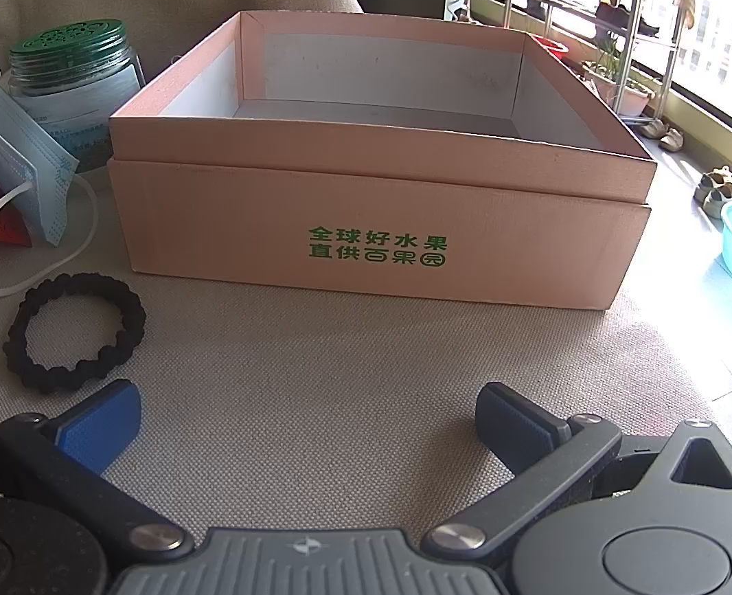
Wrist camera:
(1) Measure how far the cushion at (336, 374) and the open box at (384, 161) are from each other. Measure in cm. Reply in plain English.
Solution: Best guess: 7.0 centimeters.
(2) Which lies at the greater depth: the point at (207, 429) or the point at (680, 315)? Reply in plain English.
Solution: The point at (680, 315), it's more distant.
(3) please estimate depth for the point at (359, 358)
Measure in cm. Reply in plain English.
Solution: It's 17.2 centimeters away.
